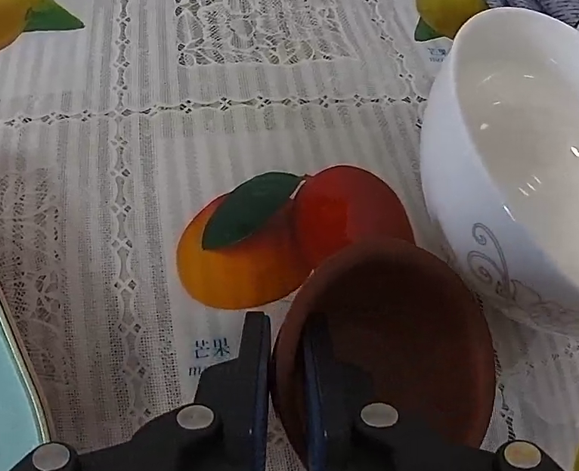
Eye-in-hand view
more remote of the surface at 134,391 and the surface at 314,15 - The surface at 314,15
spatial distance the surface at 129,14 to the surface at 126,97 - 1.9 in
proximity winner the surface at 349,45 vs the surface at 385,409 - The surface at 385,409
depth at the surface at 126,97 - 6.6 in
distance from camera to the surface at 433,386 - 5.1 in
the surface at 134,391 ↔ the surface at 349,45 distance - 6.6 in
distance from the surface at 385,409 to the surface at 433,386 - 2.2 in
